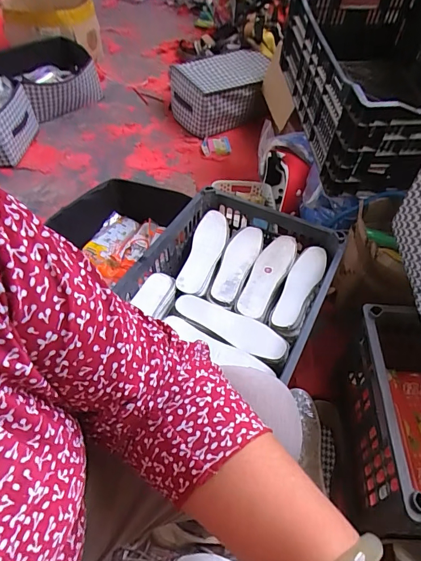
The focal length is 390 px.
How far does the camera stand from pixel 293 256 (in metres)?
0.863

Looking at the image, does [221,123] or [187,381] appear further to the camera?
[221,123]

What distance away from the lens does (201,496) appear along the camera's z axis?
27.6cm

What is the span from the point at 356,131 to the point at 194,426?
67.1 cm

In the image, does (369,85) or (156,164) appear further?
(156,164)

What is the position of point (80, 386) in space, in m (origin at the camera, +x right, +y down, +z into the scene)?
(-0.087, 0.071, 0.262)

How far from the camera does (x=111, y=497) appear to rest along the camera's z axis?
0.392 m

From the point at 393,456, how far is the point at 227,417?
1.369ft

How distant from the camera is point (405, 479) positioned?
1.746ft

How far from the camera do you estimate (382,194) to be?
2.915 feet

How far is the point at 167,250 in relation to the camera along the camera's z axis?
2.758ft

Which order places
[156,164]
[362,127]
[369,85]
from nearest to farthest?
[362,127], [369,85], [156,164]

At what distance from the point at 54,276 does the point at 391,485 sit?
1.886ft

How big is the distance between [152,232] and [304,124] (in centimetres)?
52.1

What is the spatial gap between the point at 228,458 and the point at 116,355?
0.107 meters

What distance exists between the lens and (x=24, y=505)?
216mm

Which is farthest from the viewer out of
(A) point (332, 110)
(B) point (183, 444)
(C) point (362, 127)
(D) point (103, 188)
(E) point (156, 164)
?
(E) point (156, 164)

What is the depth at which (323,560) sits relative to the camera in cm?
22.8

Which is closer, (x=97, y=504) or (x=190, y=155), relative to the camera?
(x=97, y=504)

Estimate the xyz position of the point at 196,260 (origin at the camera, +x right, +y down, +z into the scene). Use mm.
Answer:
(-32, -44, 867)

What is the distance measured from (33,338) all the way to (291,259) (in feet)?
2.274

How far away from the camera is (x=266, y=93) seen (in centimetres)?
154.6

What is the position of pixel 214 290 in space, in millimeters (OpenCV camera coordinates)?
(8, 21, 793)
